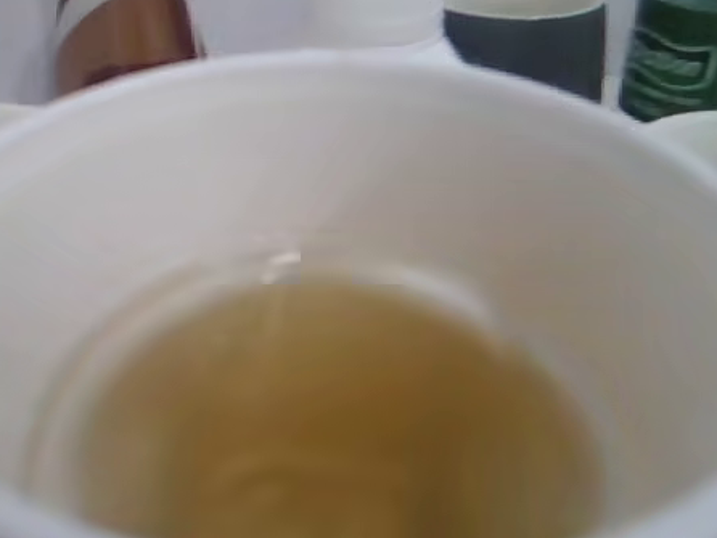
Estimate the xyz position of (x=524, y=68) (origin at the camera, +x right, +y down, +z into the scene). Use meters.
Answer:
(0.061, -0.075, 0.302)

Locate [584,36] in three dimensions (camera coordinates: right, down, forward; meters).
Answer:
(0.084, -0.087, 0.308)

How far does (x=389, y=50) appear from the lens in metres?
0.21

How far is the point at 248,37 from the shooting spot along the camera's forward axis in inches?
14.91

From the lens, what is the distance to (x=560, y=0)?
0.34 meters

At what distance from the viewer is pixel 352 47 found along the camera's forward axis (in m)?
0.21

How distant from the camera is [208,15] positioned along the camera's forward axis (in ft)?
1.19

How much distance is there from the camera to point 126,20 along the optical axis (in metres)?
0.26

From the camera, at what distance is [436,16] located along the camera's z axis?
8.61 inches

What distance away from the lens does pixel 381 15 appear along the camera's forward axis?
0.680 feet

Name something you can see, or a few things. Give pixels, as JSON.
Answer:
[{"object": "cup", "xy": [333, 408]}]
